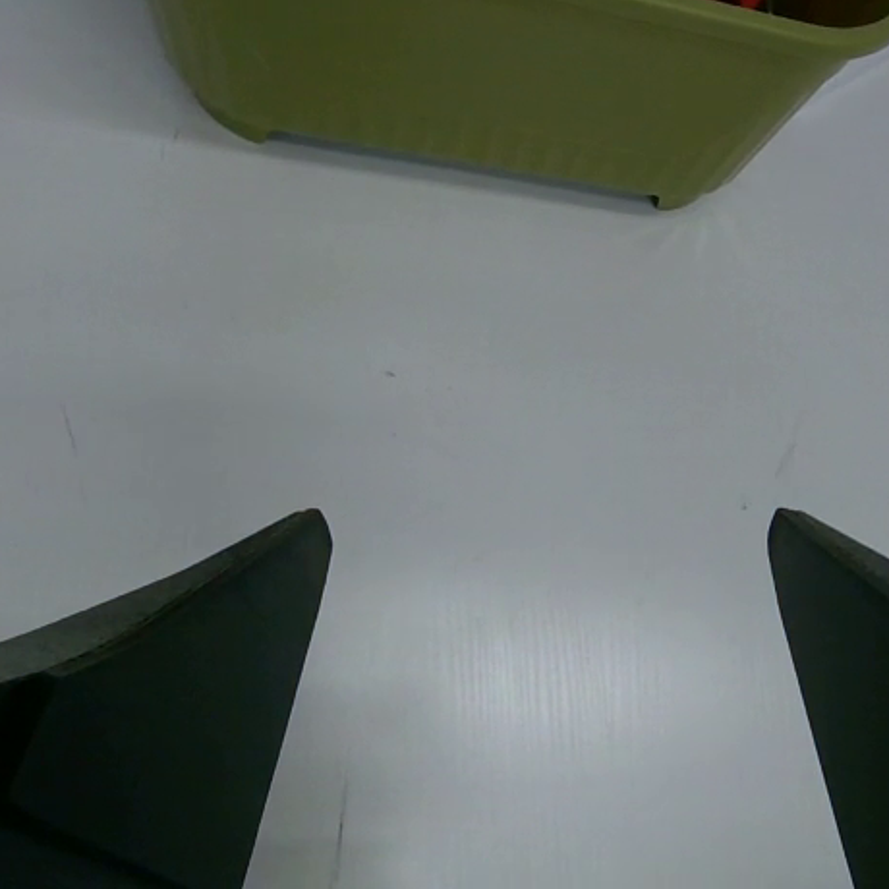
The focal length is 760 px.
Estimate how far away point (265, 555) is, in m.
0.12
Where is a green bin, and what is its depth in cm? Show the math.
Location: (547, 68)
Edge pixels: (190, 85), (820, 85)
Span in pixels = 820 - 190 = 630 px
True span: about 31.6 cm
Depth = focal length * true span / span in pixels = 760 * 31.6 / 630 = 38.1 cm
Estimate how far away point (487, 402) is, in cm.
41.5
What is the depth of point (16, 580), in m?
0.33
